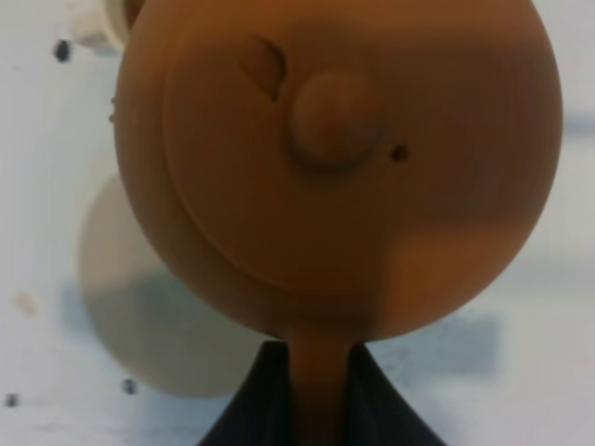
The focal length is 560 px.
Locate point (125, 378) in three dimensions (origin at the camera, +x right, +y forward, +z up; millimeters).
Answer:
(-83, 279, -78)

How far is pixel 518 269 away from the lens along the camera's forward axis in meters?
0.21

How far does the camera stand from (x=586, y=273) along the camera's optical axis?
198mm

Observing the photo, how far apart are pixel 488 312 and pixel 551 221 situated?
40 mm

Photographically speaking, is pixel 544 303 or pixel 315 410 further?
pixel 544 303

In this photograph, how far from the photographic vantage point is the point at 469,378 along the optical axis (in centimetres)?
21.5

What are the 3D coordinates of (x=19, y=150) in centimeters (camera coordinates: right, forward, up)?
(-13.6, 28.1, 3.4)

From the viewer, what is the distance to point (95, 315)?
280mm

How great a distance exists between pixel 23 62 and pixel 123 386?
6.42 inches

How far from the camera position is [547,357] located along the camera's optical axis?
206 mm

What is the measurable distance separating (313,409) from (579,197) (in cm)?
14.4

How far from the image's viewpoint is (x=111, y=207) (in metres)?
0.27

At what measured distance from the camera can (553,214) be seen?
19.8 cm

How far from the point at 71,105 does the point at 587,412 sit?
0.25 metres

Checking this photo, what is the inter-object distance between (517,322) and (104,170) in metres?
0.19

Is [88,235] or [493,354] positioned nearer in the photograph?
[493,354]

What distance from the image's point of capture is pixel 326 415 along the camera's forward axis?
0.09 meters

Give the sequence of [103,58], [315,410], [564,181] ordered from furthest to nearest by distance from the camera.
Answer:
[103,58] → [564,181] → [315,410]

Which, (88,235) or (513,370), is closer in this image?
(513,370)

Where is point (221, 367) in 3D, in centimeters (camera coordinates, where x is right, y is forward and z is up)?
(-3.4, 25.7, -6.7)

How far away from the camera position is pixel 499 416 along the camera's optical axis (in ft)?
0.70

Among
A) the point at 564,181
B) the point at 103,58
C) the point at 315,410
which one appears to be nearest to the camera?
the point at 315,410

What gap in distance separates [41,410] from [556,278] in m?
0.26
